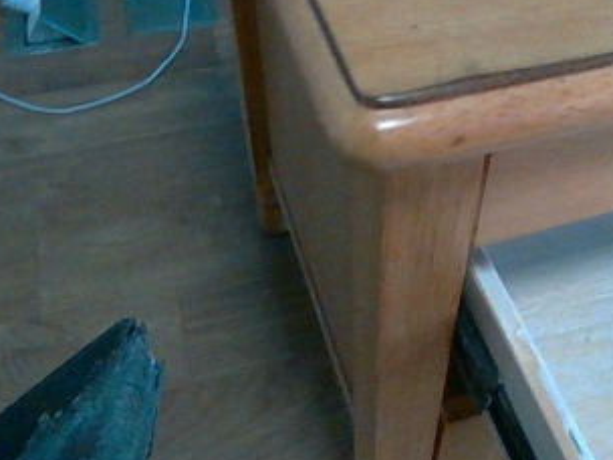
Checking: how far is the surface at <178, 166> from my camera right now, in cm? Tell me briefly. Answer: Somewhere near 93.6 centimetres.
Would you say the surface at <460, 275> or the surface at <589, 283> is farther from the camera? Tell me briefly. Answer: It's the surface at <589, 283>.
From the camera, how far is the surface at <325, 434>, in cm? Tell me briefly. Answer: Roughly 71.9 centimetres from the viewpoint.
Which is farther away in this picture, the surface at <166, 354> or the surface at <41, 394>? Tell me briefly. Answer: It's the surface at <166, 354>.
